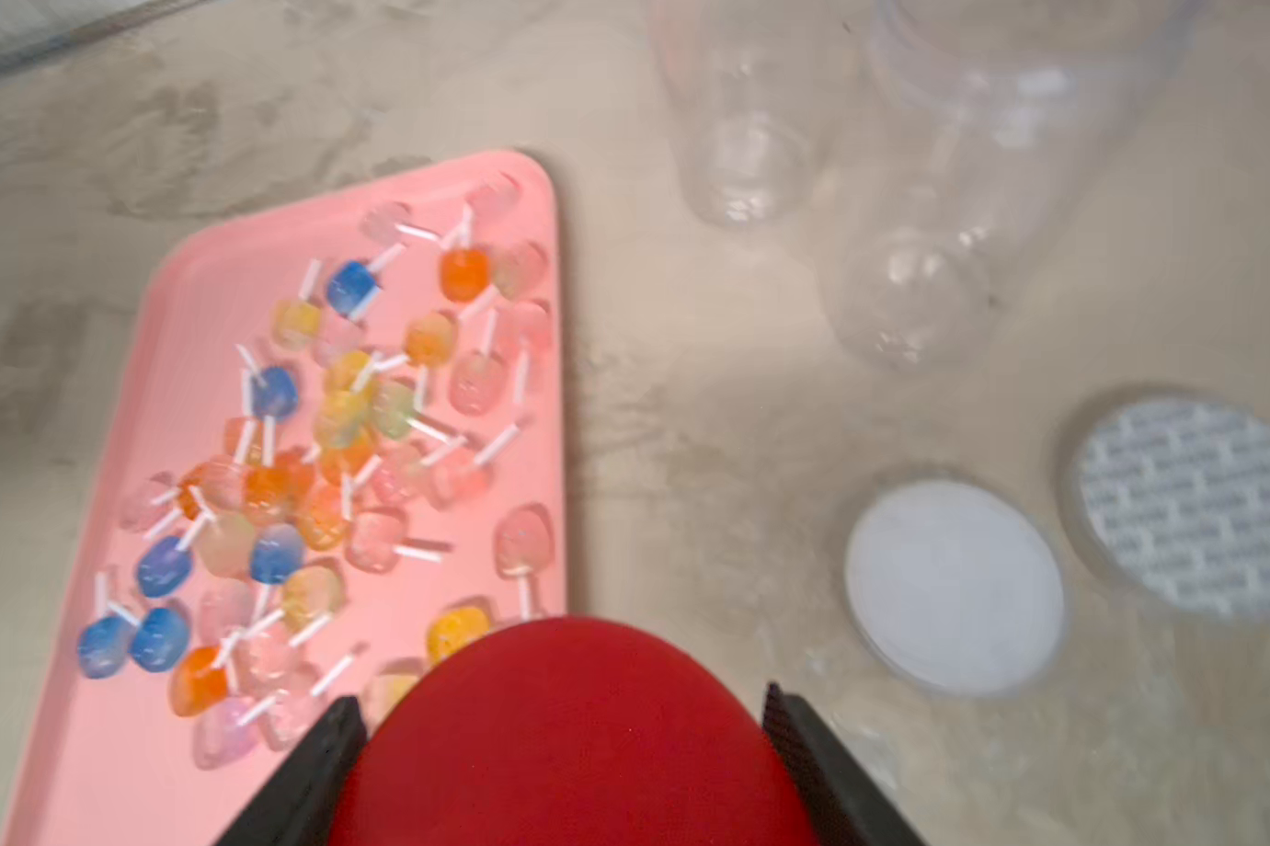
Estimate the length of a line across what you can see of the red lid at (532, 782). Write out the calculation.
Physical span: about 5.6 cm
Opposite edges: (347, 782), (790, 782)
Span in pixels = 790 - 347 = 443 px
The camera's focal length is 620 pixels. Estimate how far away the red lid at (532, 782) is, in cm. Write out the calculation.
Distance = focal length * physical span / span in pixels = 620 * 5.6 / 443 = 7.8 cm
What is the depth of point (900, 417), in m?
0.20
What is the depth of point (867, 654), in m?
0.18
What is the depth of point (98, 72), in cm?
45.6
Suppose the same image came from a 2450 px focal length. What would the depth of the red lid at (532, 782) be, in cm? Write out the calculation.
Distance = focal length * physical span / span in pixels = 2450 * 5.6 / 443 = 31.0 cm
